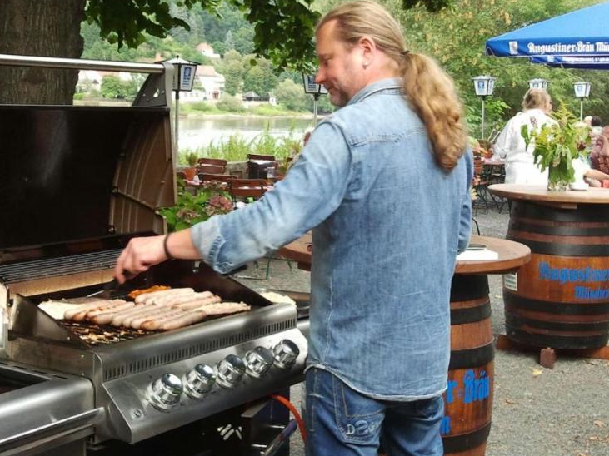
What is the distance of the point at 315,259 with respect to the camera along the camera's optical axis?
2537 mm

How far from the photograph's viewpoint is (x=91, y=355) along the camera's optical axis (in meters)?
2.39

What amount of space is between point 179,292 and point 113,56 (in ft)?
25.0

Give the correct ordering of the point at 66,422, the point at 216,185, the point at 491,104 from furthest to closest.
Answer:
the point at 491,104 > the point at 216,185 > the point at 66,422

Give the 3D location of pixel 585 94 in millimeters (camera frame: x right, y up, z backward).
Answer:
(6703, 3198, -22500)

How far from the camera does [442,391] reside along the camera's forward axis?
8.53 feet

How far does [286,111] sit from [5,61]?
20.1m

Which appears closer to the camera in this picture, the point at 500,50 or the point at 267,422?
the point at 267,422

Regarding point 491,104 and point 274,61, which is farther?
point 491,104

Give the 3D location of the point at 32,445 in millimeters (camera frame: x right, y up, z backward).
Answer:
(-647, -518, -2241)

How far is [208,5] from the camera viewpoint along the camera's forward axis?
35.2 feet

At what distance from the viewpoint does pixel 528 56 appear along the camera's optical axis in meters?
11.1

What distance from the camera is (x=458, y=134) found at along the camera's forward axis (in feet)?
8.18

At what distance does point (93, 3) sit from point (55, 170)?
683 centimetres

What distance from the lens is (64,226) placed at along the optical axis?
3237 millimetres

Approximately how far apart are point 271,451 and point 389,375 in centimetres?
61

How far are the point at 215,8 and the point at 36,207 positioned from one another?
8.19m

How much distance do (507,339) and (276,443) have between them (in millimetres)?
4151

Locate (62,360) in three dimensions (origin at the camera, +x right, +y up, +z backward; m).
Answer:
(-0.64, -0.35, -2.47)

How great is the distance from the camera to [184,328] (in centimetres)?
265

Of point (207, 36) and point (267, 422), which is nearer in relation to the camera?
point (267, 422)

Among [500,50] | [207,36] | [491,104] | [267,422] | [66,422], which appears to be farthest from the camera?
[491,104]

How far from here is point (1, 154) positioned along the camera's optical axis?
293 centimetres
